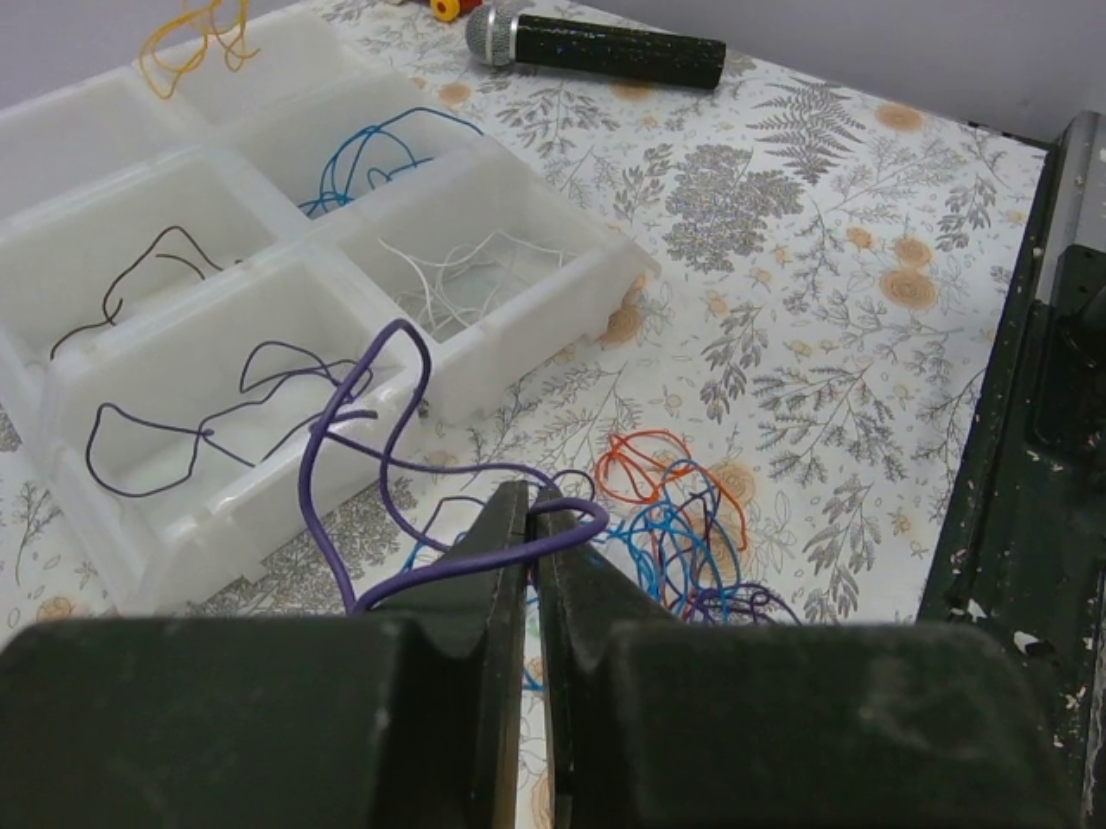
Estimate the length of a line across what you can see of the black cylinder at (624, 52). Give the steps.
Physical size ~ 18.3 cm
Endpoints: (517, 38), (722, 66)
Size in pixels = sqrt((722 - 517)**2 + (66 - 38)**2) = 207 px
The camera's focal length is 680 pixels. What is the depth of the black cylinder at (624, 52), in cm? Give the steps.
Depth = focal length * physical size / size in pixels = 680 * 18.3 / 207 = 60.1 cm
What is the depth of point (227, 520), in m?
0.297
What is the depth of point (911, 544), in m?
0.375
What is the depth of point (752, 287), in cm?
48.0
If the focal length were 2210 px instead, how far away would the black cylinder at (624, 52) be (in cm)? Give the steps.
Depth = focal length * physical size / size in pixels = 2210 * 18.3 / 207 = 195.4 cm
